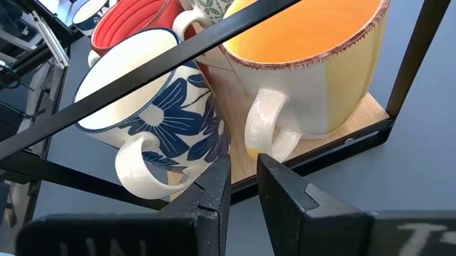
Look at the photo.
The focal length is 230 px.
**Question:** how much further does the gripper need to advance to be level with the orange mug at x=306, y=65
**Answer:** approx. 1.5 inches

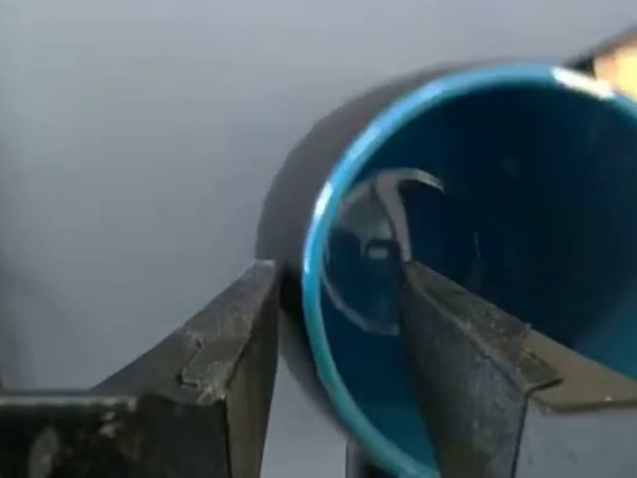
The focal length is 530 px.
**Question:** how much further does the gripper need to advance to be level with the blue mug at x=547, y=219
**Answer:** approx. 1.7 inches

